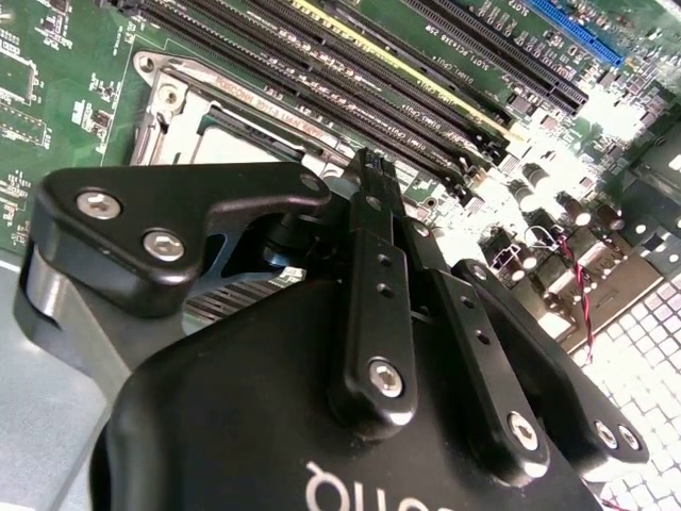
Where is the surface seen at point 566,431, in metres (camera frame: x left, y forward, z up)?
(-0.049, 0.090, -0.038)

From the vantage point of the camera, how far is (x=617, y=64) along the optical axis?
5.85 inches

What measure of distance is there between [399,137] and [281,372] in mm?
127

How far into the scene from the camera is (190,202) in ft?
0.287

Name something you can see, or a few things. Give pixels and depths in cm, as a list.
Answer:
- cpu (232, 144): 16.7 cm

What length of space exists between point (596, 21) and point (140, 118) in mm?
162

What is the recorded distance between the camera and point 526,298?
0.670ft

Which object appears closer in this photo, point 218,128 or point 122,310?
point 122,310

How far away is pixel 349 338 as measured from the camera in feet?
0.240

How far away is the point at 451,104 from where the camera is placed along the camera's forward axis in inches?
6.45

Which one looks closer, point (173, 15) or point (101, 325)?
point (101, 325)

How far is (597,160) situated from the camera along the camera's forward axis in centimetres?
17.8

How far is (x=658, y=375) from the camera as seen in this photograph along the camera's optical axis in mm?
152

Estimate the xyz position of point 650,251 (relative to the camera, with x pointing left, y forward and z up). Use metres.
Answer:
(-0.129, 0.172, 0.001)

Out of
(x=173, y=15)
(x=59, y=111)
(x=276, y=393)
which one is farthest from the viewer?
(x=59, y=111)

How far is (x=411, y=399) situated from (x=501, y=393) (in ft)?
0.070

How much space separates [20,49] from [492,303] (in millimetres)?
188

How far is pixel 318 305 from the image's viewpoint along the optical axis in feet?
0.286
